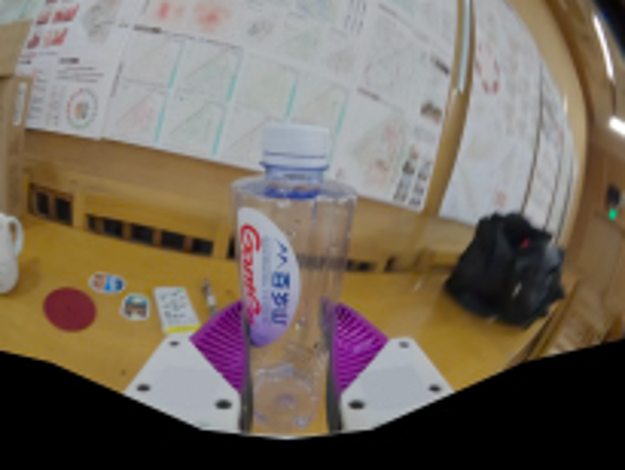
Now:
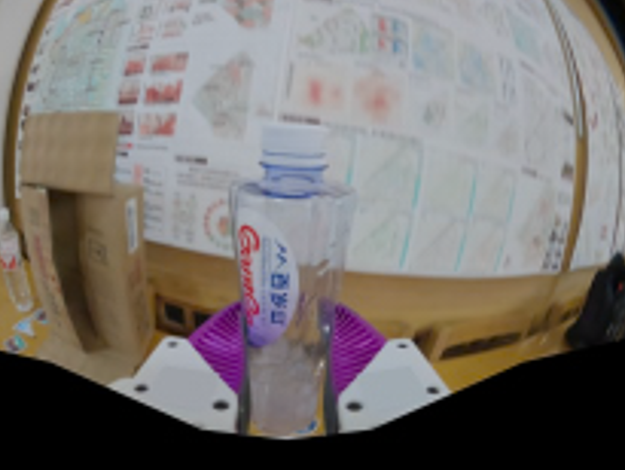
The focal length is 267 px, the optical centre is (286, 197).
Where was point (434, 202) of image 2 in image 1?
[248, 99]
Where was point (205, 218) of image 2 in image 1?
[68, 105]
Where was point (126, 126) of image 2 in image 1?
[35, 40]
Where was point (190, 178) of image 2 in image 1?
[65, 74]
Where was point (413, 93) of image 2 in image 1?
[243, 12]
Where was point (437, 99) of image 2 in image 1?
[266, 18]
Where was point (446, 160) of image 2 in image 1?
[265, 65]
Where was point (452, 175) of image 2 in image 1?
[269, 79]
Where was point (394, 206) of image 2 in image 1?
[209, 97]
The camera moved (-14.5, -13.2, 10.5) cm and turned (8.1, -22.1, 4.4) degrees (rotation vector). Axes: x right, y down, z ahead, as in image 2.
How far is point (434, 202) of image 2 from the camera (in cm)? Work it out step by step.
Match in image 1: (248, 99)
Lens distortion: too large to triangulate
Depth ≈ 41.5 cm
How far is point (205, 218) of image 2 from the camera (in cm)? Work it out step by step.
Match in image 1: (68, 105)
Lens distortion: too large to triangulate
Depth ≈ 44.0 cm
